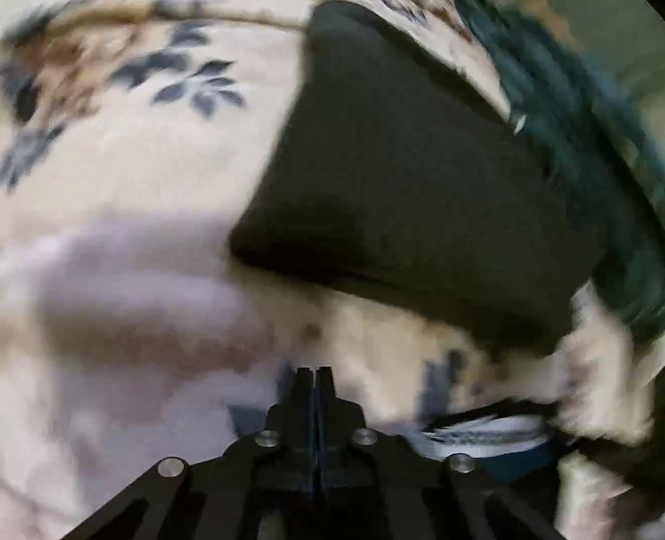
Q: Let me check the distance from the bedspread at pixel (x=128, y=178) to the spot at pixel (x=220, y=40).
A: approx. 0.121 metres
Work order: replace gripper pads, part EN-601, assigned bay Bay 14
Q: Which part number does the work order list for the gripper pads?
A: EN-601
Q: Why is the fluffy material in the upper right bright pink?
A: It isn't pink; the fluffy material there is dark green to teal.
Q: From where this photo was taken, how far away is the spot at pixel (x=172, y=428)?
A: approx. 0.084 metres
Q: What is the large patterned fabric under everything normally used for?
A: It looks like bedding, which is normally used to cover a bed and keep people warm.
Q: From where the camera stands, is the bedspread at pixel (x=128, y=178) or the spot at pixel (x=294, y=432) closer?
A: the spot at pixel (x=294, y=432)
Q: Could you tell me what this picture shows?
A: A black gripper points at a cream fabric with a leafy floral pattern, on which lie a dark cushion-like item, something fluffy and dark green, and a partly hidden item in black, white and blue.
